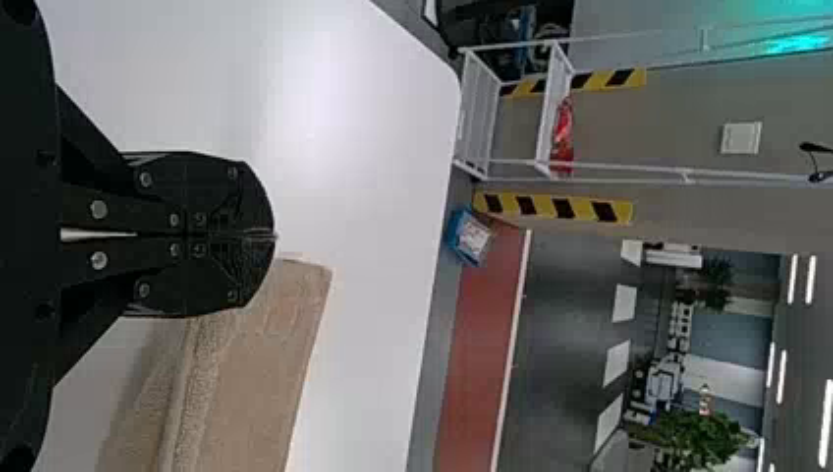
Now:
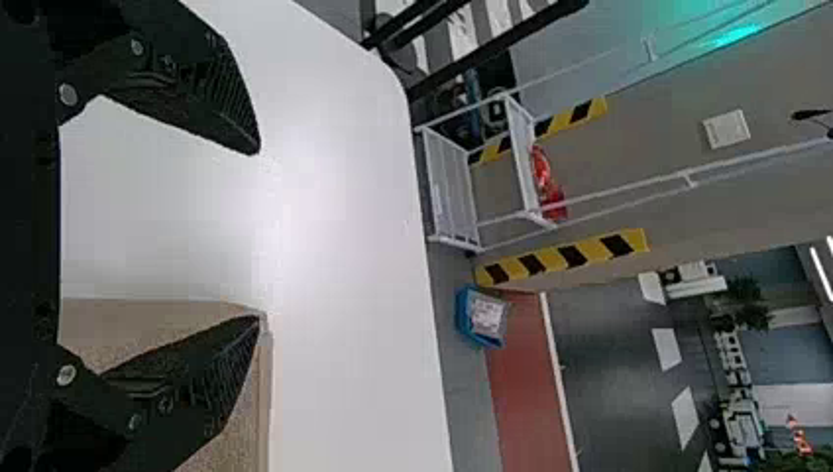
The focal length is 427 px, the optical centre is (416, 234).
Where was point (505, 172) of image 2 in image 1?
[531, 113]
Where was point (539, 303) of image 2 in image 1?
[522, 238]
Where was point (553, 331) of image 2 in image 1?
[527, 265]
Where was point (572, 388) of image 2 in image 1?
[527, 315]
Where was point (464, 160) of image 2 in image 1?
[496, 91]
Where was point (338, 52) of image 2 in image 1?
[423, 63]
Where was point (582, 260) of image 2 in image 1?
[570, 215]
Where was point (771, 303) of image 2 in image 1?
[735, 290]
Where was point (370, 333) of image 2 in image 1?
[397, 264]
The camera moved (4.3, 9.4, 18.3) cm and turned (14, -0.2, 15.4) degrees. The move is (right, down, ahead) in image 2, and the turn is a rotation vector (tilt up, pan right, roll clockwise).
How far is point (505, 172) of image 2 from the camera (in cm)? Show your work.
Same point in image 1: (531, 113)
Lens distortion: small
Corrected for the turn = (531, 113) rotated by (-14, 0.2, -15.4) degrees = (506, 194)
Parallax in y = 194 - 172 = 22 px
Pixels from centre = 194 - 234 = -40 px
Depth = (focal length * move down - pixels from centre * move ahead) / parallax = (427 * 9.4 - (-40) * 18.3) / 22 = (4013.8 - (-732)) / 22 = 4745.8 / 22 = 215.7 cm
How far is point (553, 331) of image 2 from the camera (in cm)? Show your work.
Same point in image 1: (527, 265)
Lens distortion: small
Corrected for the turn = (527, 265) rotated by (-14, 0.2, -15.4) degrees = (552, 340)
Parallax in y = 340 - 331 = 9 px, too small to triangulate
Depth by eye ~ 292.2 cm
